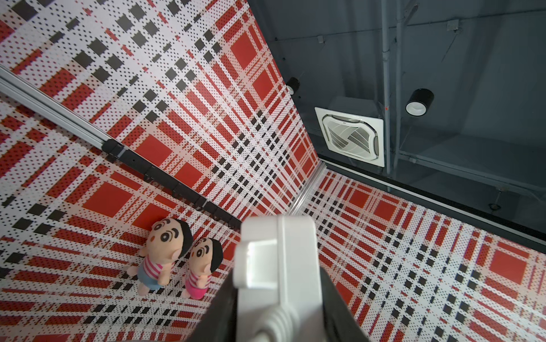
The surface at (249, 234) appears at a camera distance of 7.7 cm.
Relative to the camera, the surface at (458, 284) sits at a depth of 62.0 cm.
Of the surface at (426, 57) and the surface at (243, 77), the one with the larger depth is the surface at (426, 57).
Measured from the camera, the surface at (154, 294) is 64.6 cm away.
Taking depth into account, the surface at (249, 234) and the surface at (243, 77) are 59.9 cm apart.
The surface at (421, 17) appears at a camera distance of 195.7 cm.
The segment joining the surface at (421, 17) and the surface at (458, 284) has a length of 241.2 cm.
